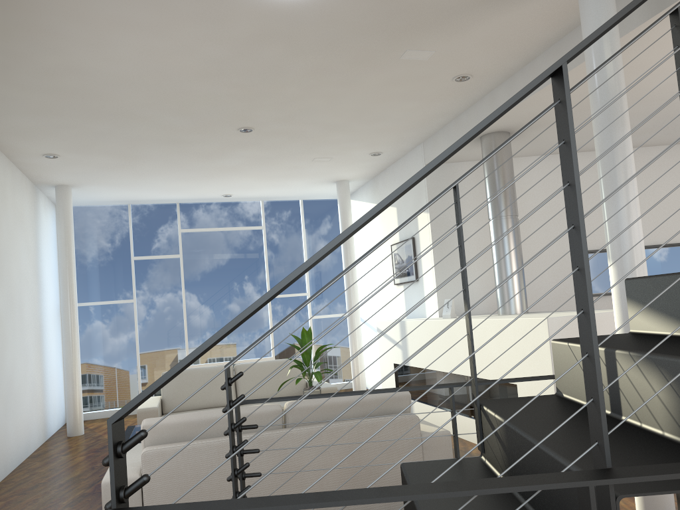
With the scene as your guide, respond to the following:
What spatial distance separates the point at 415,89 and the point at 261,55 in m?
1.18

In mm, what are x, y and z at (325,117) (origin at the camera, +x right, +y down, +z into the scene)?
(-105, -1132, 4350)

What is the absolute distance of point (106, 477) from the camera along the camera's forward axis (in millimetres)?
2513

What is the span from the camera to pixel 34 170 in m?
5.14

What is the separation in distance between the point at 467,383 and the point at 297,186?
504 centimetres

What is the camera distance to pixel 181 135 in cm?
449

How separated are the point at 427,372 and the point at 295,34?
2.81m

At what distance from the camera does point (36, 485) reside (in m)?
3.83

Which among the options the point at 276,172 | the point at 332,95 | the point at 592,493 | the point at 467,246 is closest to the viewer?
the point at 592,493

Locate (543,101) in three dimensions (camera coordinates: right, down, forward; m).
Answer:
(1.31, -1.08, 3.78)

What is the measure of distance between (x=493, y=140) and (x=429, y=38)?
137cm

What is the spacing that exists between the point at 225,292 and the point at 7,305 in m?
2.87

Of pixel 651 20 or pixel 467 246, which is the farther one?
pixel 467 246

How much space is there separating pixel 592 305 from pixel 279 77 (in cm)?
303

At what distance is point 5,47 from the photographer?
2918 millimetres

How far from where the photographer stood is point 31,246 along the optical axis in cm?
534

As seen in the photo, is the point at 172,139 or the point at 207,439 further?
the point at 172,139

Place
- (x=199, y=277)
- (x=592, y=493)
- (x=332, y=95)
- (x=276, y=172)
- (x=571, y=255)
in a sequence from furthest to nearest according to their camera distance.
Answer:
(x=199, y=277) → (x=276, y=172) → (x=332, y=95) → (x=571, y=255) → (x=592, y=493)

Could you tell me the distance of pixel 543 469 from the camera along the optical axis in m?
1.19

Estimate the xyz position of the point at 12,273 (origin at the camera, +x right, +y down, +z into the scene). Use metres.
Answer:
(-2.58, 0.03, 4.64)

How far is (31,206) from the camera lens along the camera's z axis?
5.43 metres

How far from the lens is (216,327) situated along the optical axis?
7.02 metres
